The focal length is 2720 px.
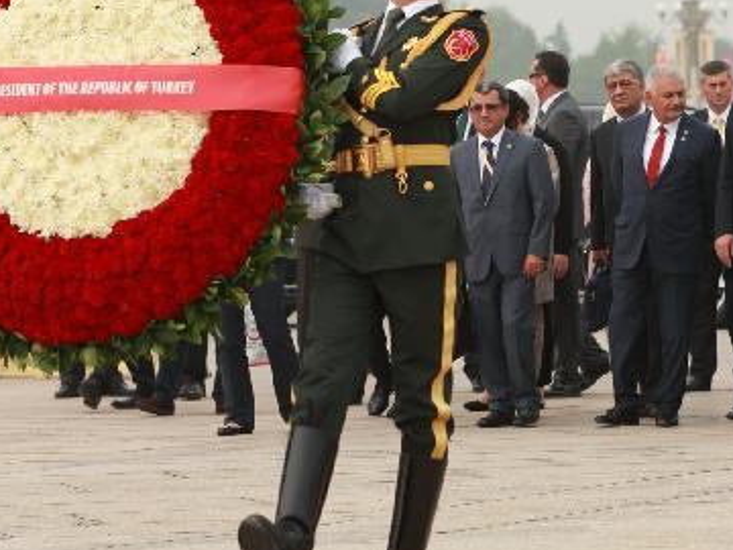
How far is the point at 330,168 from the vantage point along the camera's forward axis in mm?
7683

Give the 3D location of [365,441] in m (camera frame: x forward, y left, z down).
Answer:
(13.93, 0.00, 0.84)

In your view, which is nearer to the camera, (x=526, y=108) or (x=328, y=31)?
(x=328, y=31)

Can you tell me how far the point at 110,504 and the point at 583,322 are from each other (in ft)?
30.4

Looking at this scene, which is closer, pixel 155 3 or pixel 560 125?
pixel 155 3

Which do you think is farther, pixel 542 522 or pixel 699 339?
pixel 699 339

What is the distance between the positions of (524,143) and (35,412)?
11.9ft

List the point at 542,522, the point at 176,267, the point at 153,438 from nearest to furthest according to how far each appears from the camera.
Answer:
the point at 176,267
the point at 542,522
the point at 153,438

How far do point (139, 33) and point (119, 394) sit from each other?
32.3ft

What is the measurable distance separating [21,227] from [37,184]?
129 millimetres

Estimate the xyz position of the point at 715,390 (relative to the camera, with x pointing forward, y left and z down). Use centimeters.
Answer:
(1770, -228, 75)

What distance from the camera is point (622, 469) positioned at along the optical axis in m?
12.1

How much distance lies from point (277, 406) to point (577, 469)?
14.5 ft

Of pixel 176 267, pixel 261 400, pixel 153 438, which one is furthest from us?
pixel 261 400

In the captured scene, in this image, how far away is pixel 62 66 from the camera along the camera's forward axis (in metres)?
7.75

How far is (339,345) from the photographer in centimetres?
766

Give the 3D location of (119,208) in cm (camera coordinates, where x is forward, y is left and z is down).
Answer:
(762, 69, -18)

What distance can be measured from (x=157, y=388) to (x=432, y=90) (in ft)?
29.0

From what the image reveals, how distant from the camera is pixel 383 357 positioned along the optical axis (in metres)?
15.1

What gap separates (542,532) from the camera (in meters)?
9.54

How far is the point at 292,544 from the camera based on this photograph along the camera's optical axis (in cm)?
729

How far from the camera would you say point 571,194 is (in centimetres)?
1606

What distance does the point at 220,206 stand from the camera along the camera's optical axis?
7499 mm
